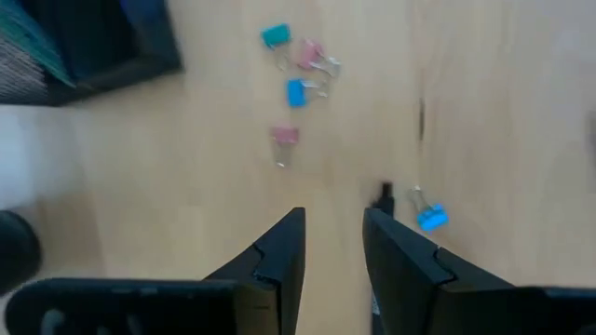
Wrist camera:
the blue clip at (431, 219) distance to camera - 0.183 m.
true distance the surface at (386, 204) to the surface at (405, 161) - 0.029 m.
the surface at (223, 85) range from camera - 0.196 m.
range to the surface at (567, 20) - 0.158 m.
